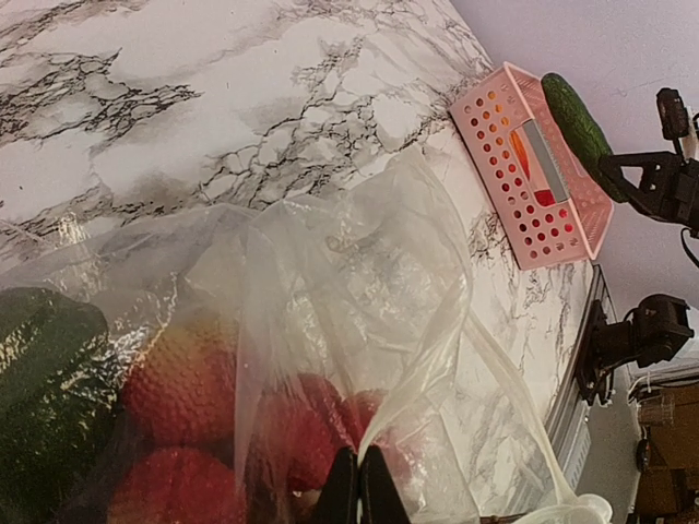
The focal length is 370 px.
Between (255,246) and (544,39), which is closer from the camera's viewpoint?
(255,246)

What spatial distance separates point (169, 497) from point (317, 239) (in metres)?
0.152

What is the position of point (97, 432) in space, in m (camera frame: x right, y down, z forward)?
(-0.089, 0.057, 0.097)

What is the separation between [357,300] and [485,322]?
0.138 metres

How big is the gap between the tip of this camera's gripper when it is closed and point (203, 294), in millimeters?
102

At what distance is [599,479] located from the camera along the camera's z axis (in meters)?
0.405

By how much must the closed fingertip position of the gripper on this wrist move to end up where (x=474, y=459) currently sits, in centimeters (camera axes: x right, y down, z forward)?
(8.8, 9.0, 15.0)

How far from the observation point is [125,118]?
15.1 cm

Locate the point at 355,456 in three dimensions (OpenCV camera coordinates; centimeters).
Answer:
(0.0, 4.9, 8.8)

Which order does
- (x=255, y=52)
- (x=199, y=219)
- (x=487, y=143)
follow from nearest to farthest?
(x=199, y=219)
(x=255, y=52)
(x=487, y=143)

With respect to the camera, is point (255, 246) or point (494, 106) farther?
point (494, 106)

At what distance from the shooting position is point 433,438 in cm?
22.5

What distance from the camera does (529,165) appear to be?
0.315 m

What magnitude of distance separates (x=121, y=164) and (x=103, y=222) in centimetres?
3.1

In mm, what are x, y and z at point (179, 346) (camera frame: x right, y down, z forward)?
(-68, 30, 128)

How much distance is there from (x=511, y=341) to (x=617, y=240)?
0.450 m

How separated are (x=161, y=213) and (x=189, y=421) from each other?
0.313ft

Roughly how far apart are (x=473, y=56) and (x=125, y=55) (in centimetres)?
50.5

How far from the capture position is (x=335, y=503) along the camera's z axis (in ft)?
0.213

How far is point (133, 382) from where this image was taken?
0.364ft

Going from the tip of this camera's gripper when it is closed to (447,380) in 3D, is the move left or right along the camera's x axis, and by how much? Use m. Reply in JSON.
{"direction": "right", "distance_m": 0.063}

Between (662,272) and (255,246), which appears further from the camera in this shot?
(662,272)

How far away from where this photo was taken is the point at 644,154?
277 mm

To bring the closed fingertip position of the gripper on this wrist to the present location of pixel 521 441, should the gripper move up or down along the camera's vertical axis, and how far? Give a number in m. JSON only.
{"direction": "down", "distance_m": 0.103}

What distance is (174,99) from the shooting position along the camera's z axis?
171 millimetres

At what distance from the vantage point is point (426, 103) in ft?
1.103

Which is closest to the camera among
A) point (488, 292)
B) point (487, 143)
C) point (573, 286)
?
point (488, 292)
